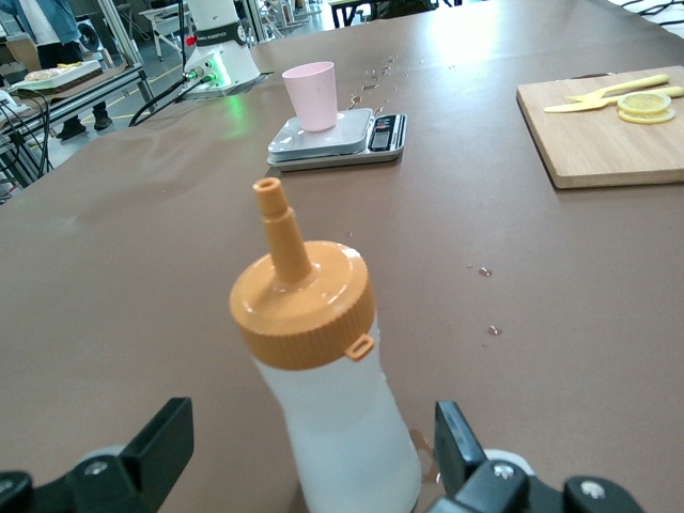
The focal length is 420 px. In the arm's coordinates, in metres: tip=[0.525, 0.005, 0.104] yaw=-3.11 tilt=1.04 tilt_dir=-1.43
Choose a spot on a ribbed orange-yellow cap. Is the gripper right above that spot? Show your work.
Ribbed orange-yellow cap: at (302, 301)
Going straight down, the gripper lands at: (317, 408)
Offset right in the image ≈ 0.007 m (measured in the arm's xy plane; from this camera angle, the point appears left of the landing spot)
Offset up in the image ≈ 0.008 m
Image right, in the arm's axes = (cos(yaw), sin(yaw)) = (cos(-3.11), sin(-3.11)) = (-1.000, -0.032)
Image up, in the arm's axes = (-sin(yaw), cos(yaw)) = (0.032, -1.000)
Move = offset right × image right + offset up × image up = 0.007 × (-1.000, -0.032) + 0.008 × (0.032, -1.000) = (-0.007, -0.008) m
New position = tip + move = (0.525, 0.005) + (-0.007, -0.008) = (0.518, -0.003) m
Length of the move = √((-0.007)² + (-0.008)²) = 0.011 m
Lined up (within 0.02 m)? 0.011 < 0.02, so yes
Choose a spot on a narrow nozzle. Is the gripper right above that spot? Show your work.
Narrow nozzle: at (289, 255)
Going straight down, the gripper lands at: (317, 408)
Offset right in the image ≈ 0.005 m (measured in the arm's xy plane; from this camera angle, the point appears left of the landing spot)
Offset up in the image ≈ 0.019 m
Image right, in the arm's axes = (cos(yaw), sin(yaw)) = (cos(-3.11), sin(-3.11)) = (-1.000, -0.032)
Image up, in the arm's axes = (-sin(yaw), cos(yaw)) = (0.032, -1.000)
Move = offset right × image right + offset up × image up = 0.005 × (-1.000, -0.032) + 0.019 × (0.032, -1.000) = (-0.004, -0.019) m
New position = tip + move = (0.525, 0.005) + (-0.004, -0.019) = (0.521, -0.014) m
Length of the move = √((-0.004)² + (-0.019)²) = 0.019 m
Lined up (within 0.02 m)? 0.019 < 0.02, so yes
